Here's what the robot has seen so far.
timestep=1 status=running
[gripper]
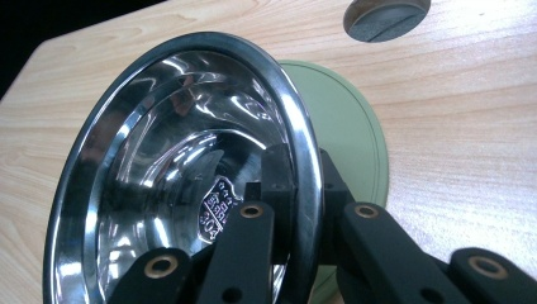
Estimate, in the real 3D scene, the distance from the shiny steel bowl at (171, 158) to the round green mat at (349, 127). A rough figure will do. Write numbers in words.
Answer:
Ninety-four millimetres.
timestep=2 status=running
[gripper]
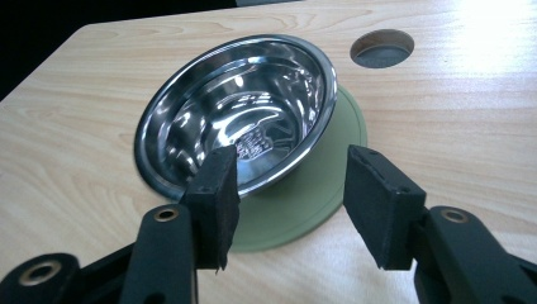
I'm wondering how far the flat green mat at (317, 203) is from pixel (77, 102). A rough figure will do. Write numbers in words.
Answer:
Three hundred forty-seven millimetres.
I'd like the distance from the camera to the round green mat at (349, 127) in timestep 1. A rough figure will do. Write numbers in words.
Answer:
One hundred forty-four millimetres.
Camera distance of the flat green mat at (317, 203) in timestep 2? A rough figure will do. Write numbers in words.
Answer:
One hundred sixty-eight millimetres.
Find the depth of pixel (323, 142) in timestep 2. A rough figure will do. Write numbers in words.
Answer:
One hundred ninety-one millimetres.
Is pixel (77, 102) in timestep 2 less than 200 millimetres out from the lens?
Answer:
No.
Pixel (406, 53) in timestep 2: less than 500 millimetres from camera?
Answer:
Yes.
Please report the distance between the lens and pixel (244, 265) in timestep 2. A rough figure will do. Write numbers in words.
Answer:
One hundred sixty-five millimetres.
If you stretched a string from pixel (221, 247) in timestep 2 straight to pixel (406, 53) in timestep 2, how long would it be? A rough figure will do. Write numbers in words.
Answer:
Two hundred thirty-three millimetres.
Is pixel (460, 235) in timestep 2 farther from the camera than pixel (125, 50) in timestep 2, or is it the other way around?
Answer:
Pixel (125, 50) in timestep 2.
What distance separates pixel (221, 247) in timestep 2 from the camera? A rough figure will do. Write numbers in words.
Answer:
Seventy-six millimetres.
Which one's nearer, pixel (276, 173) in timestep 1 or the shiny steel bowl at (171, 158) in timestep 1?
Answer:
Pixel (276, 173) in timestep 1.
